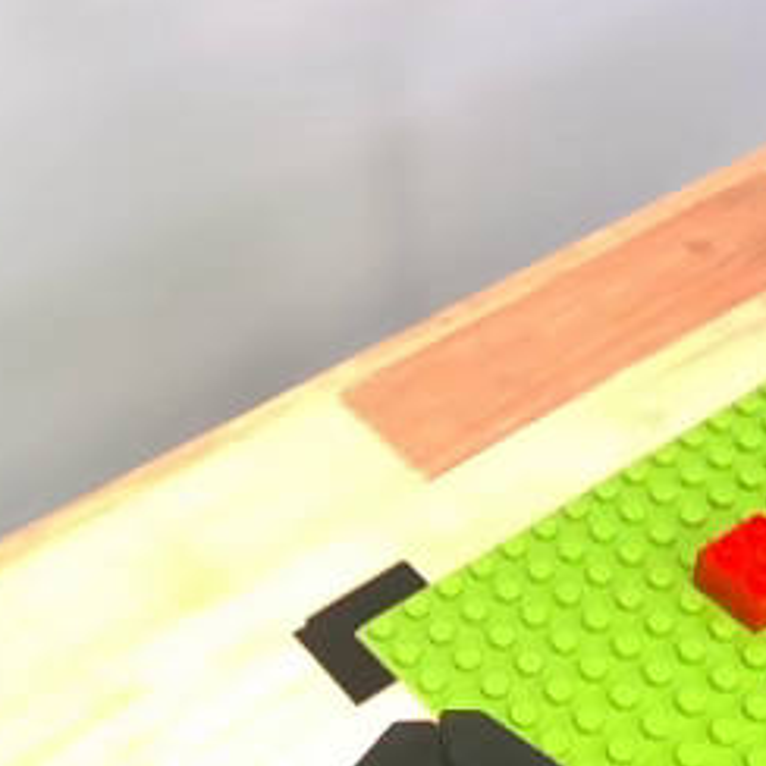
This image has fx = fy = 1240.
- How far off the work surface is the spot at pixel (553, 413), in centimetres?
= 0.0
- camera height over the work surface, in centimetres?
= 36.5
